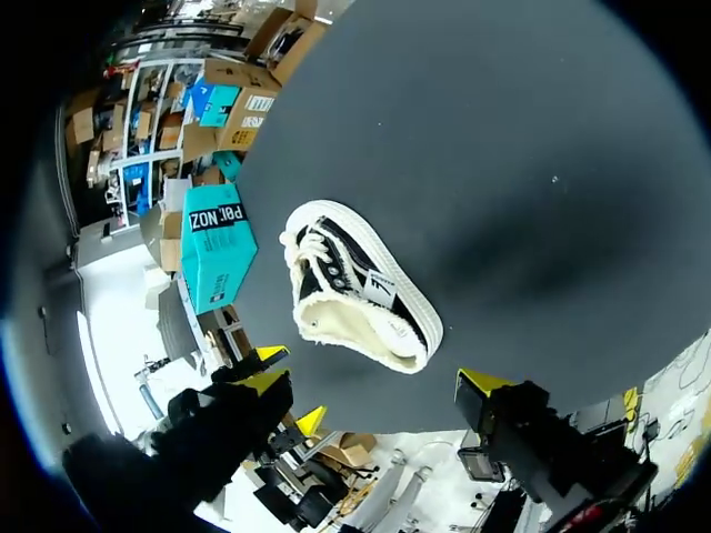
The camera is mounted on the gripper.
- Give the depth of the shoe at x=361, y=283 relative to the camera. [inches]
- The camera is separated from the shoe at x=361, y=283 by 9.6 inches.
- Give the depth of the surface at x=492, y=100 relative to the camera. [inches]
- The camera is separated from the surface at x=492, y=100 by 6.0 inches.
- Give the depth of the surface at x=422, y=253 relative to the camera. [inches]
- The camera is separated from the surface at x=422, y=253 by 10.0 inches.
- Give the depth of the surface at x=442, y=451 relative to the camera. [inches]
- The camera is separated from the surface at x=442, y=451 by 51.8 inches.
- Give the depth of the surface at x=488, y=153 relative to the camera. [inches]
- The camera is separated from the surface at x=488, y=153 by 7.0 inches.
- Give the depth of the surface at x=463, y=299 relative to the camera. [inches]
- The camera is separated from the surface at x=463, y=299 by 9.3 inches.
